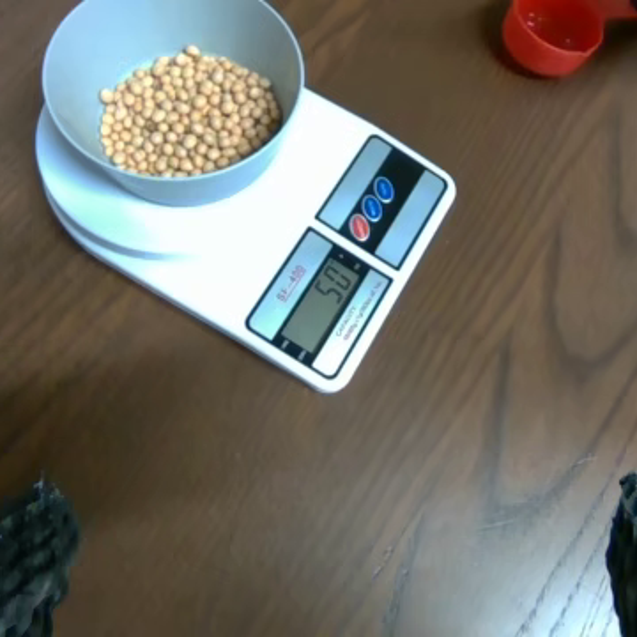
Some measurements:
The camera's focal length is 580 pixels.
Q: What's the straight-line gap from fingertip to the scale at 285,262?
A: 228 mm
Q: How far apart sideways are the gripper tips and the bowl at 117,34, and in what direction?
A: left by 119 mm
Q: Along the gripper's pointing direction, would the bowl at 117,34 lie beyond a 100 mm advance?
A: yes
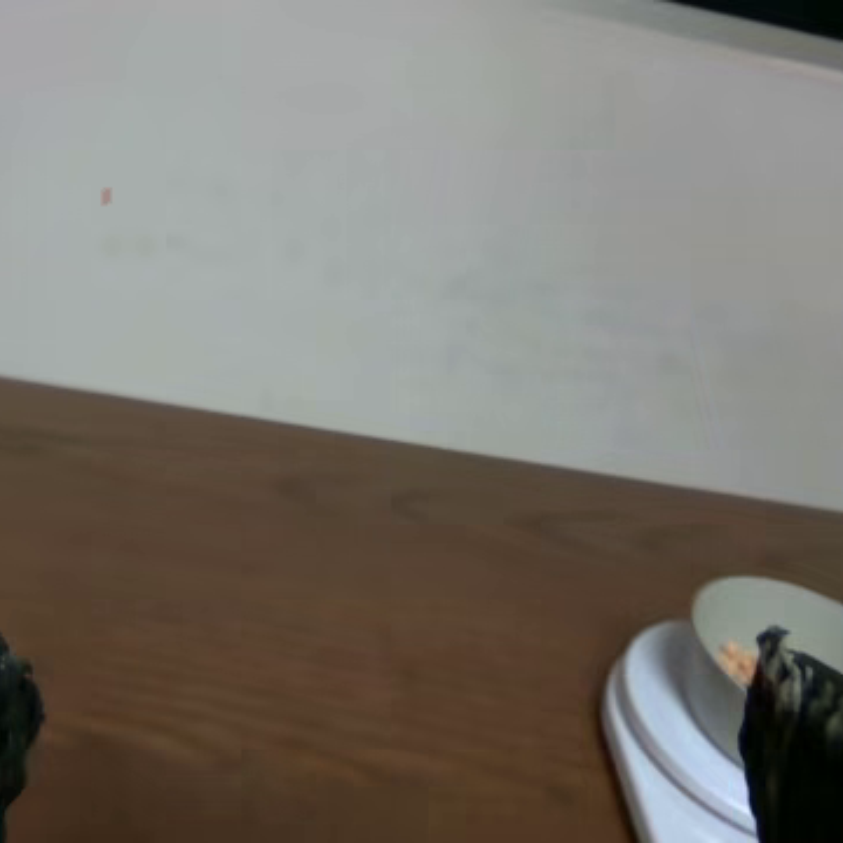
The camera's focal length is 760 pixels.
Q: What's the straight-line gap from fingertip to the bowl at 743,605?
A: 382 mm
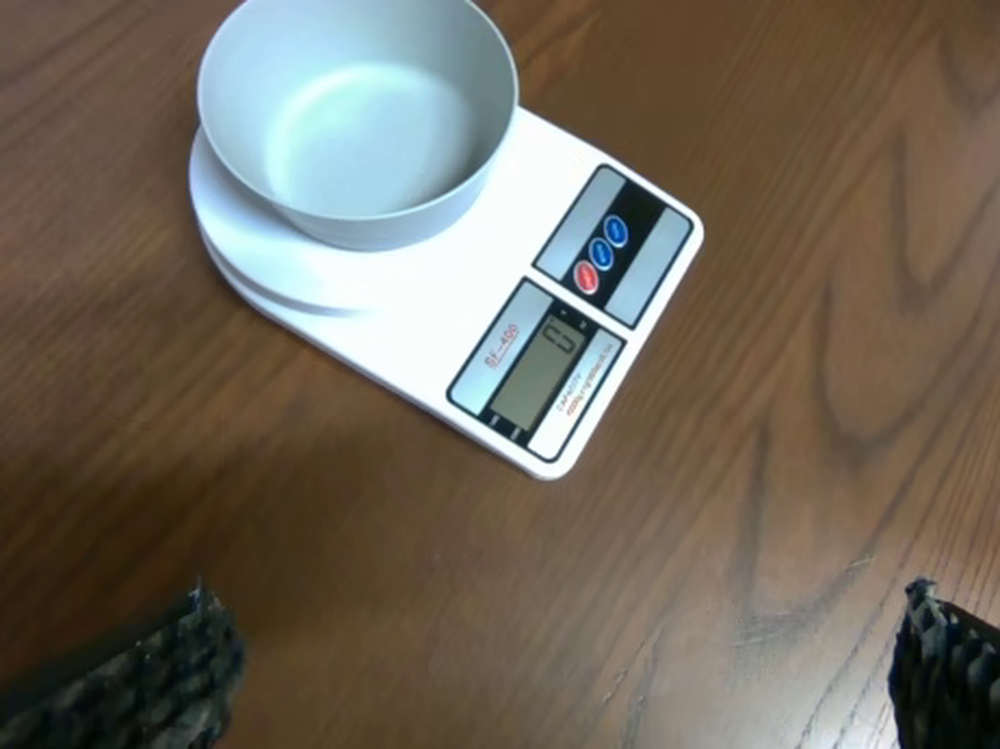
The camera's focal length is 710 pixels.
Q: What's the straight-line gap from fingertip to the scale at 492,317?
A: 230 mm
